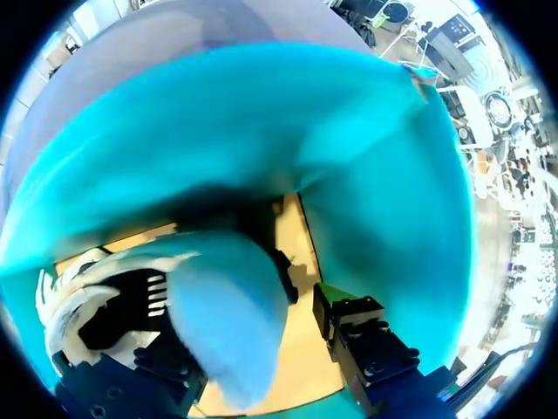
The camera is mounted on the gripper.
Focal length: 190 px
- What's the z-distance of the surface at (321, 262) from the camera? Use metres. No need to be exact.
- ~0.15 metres.
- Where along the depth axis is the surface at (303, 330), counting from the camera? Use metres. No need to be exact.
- ~0.16 metres.
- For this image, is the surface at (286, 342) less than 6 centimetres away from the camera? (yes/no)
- No.
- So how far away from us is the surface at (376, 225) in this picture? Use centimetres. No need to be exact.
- ~7 centimetres.
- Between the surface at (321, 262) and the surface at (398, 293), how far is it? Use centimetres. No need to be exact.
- ~9 centimetres.
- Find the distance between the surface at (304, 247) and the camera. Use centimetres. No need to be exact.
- ~16 centimetres.
